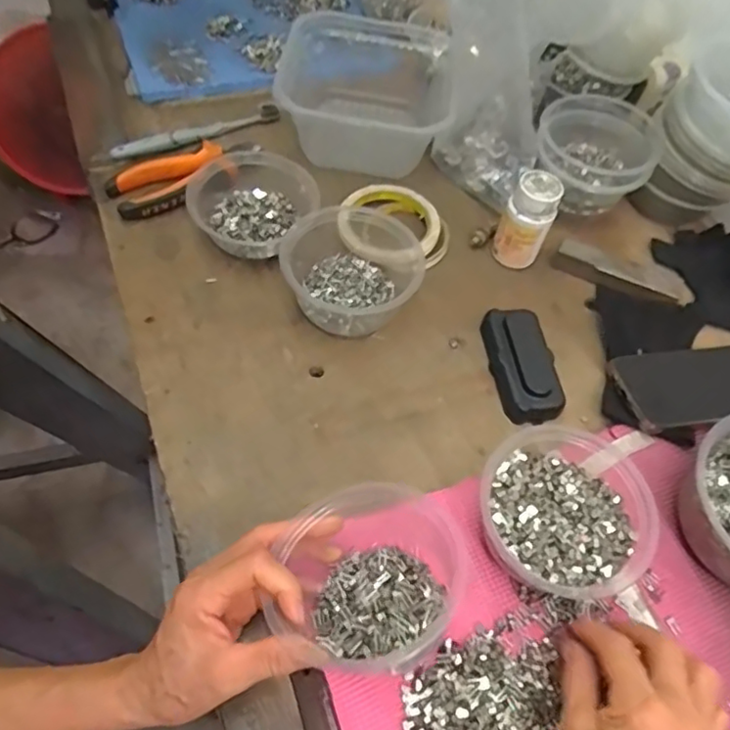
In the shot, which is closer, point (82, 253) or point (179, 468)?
point (179, 468)

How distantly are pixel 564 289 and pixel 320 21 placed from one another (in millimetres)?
371

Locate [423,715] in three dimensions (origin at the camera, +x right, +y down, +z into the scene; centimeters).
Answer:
(3.6, 21.7, 36.0)

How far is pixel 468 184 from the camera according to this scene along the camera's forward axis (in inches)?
25.33

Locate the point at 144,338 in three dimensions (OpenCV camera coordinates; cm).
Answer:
(-18.5, -2.2, 51.4)

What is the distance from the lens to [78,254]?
1.419 meters

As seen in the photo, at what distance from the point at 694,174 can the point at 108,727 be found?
66.4 cm

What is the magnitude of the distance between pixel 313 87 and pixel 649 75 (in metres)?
0.353

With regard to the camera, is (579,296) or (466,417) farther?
(579,296)

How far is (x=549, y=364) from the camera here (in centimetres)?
51.8

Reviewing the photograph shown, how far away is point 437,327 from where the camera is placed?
54.6 cm

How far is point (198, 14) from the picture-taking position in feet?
2.415

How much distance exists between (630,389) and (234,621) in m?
0.362

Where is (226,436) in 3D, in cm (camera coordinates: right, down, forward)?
(-10.8, 5.7, 47.2)

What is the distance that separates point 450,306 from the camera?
55.9 cm

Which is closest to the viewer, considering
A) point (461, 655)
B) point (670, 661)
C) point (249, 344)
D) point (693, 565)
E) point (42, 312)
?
point (670, 661)

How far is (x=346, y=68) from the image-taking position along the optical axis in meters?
0.691

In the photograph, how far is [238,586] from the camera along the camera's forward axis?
0.334 metres

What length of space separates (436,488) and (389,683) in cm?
14.2

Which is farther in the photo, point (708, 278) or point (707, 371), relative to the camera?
point (708, 278)

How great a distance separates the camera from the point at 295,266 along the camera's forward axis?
540 mm

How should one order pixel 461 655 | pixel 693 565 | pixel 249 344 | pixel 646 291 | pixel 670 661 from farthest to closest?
pixel 646 291
pixel 249 344
pixel 693 565
pixel 461 655
pixel 670 661

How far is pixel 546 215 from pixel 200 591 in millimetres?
419
